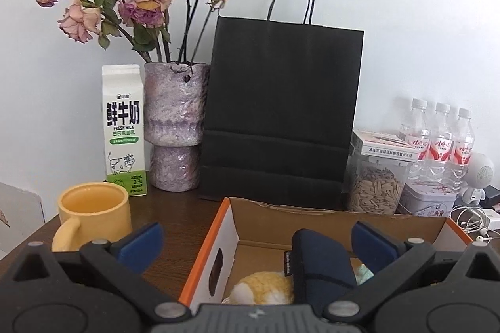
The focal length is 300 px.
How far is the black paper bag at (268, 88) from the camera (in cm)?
50.6
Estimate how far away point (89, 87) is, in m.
0.622
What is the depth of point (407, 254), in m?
0.082
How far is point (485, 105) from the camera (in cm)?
55.4
